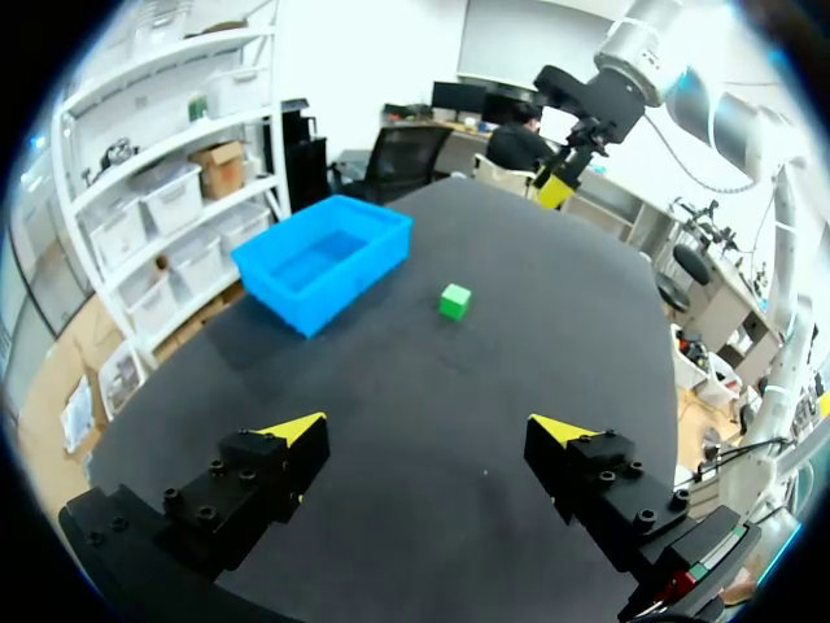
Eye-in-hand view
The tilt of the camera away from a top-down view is 45 deg.
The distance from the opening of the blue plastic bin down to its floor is 6.8 cm.
